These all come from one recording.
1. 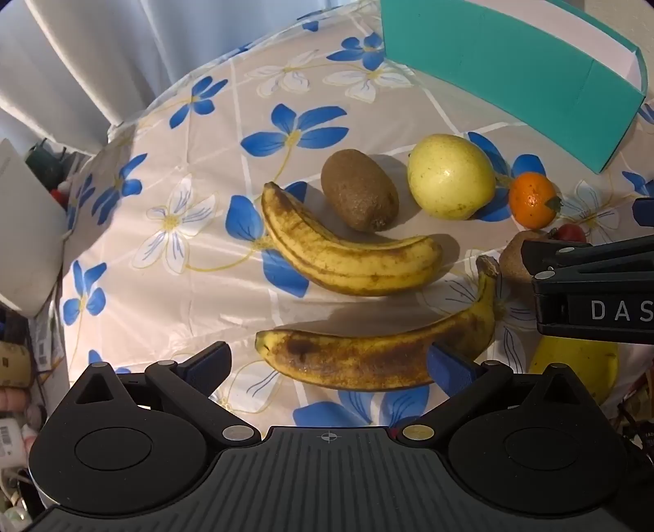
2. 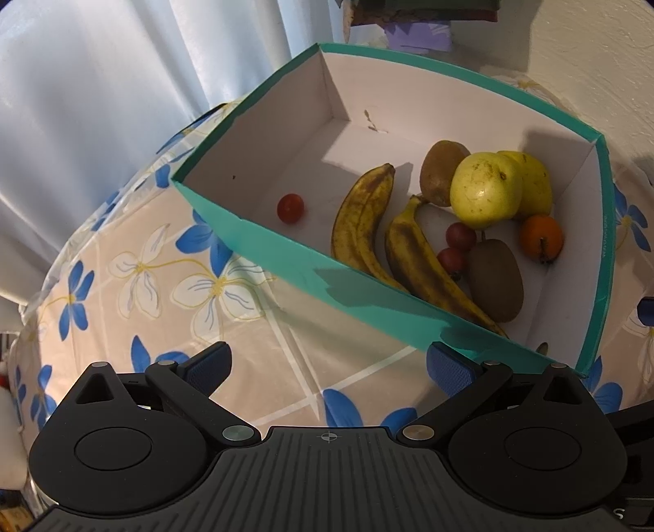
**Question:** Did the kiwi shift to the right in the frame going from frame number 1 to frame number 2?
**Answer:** yes

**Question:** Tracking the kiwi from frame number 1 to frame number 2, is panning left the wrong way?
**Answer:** yes

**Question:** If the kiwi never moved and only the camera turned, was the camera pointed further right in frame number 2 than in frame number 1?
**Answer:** no

